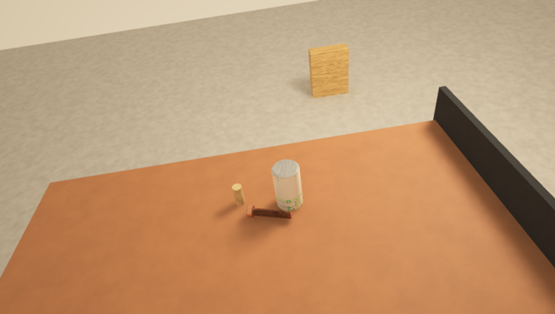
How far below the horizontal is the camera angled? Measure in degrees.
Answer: 39
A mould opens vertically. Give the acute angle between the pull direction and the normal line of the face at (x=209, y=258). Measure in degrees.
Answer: 0
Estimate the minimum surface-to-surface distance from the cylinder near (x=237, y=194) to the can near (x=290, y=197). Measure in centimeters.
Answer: 8.5
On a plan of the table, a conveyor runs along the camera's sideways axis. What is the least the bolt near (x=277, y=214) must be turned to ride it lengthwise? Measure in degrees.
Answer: 12
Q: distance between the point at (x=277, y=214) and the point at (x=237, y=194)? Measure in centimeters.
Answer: 11.7
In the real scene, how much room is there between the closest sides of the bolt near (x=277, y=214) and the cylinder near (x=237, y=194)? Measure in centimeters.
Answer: 3.1
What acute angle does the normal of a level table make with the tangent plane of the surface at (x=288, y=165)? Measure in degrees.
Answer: 90
